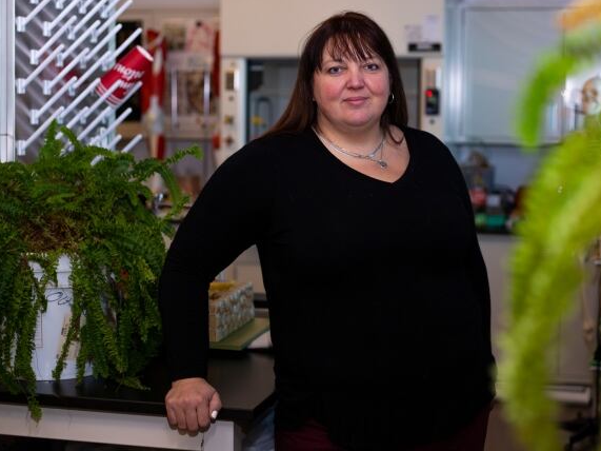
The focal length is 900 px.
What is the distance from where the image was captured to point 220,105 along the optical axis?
498 centimetres

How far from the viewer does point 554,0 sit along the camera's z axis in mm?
5231

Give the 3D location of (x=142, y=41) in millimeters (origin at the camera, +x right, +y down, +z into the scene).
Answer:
(-966, -1125, 5553)

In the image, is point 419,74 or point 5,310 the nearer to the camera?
point 5,310

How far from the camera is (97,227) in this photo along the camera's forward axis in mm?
1820

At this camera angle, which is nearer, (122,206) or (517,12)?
(122,206)

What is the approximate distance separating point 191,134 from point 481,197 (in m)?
1.83

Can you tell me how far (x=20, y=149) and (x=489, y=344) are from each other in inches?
47.1

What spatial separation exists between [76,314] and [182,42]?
155 inches

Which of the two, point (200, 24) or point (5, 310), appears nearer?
point (5, 310)

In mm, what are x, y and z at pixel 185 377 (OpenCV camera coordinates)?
(-214, 284, 1687)

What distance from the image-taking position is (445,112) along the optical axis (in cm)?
514

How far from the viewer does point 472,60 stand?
5.15 metres

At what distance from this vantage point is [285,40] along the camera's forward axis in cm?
477

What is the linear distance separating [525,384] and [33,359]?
4.80 feet

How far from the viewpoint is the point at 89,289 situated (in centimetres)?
176

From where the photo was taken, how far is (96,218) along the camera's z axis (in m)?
1.82

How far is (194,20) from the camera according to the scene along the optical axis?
17.9ft

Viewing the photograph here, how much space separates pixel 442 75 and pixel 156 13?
1950mm

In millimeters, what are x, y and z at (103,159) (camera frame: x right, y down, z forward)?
(-427, -143, 1973)

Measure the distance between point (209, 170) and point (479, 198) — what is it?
1.79m
